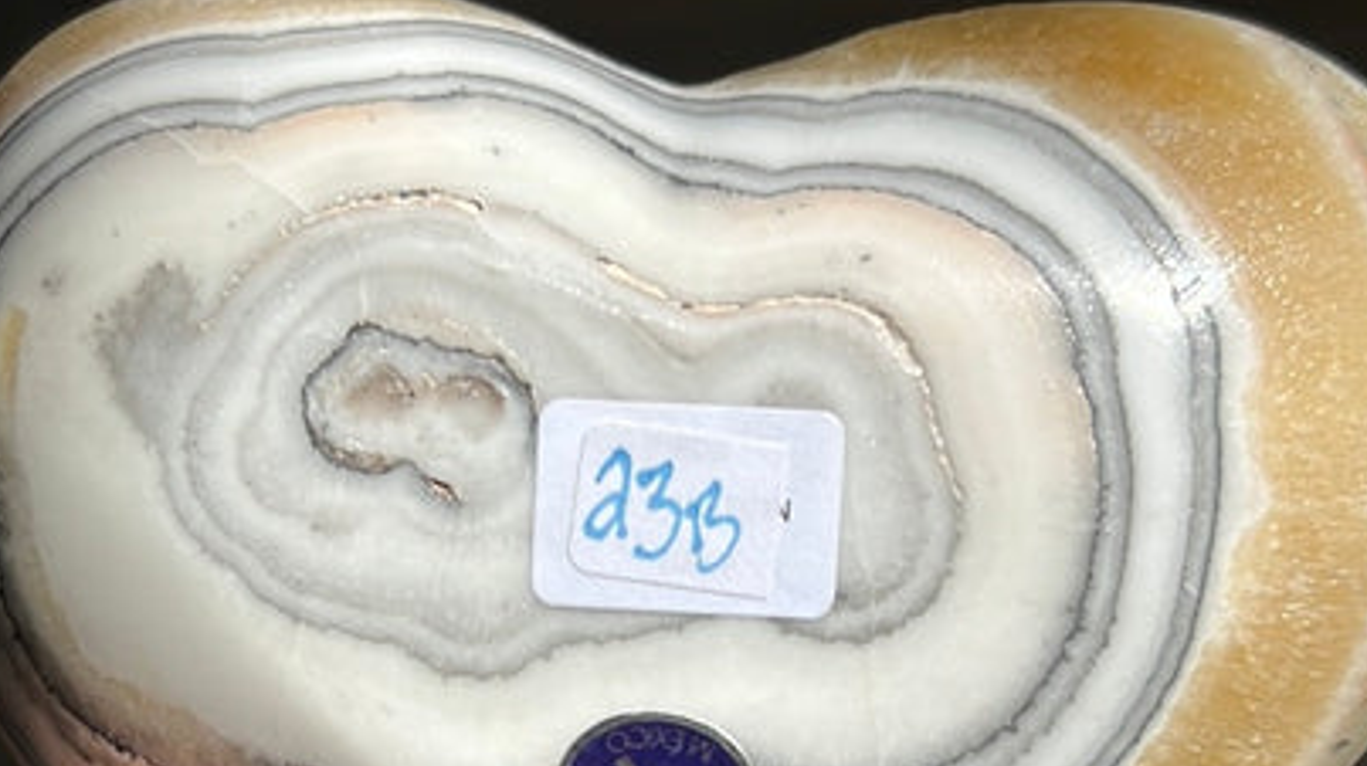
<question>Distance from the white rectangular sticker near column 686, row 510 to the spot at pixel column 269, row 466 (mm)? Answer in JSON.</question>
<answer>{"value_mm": 34}</answer>
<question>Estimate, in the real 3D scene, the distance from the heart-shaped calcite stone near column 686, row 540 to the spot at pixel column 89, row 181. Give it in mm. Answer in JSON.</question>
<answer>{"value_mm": 58}</answer>
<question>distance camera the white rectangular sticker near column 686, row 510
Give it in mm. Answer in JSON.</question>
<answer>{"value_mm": 261}</answer>
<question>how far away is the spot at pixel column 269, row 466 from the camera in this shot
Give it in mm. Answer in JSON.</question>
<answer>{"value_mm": 261}</answer>
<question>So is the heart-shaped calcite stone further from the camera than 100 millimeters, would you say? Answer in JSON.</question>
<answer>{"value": true}</answer>
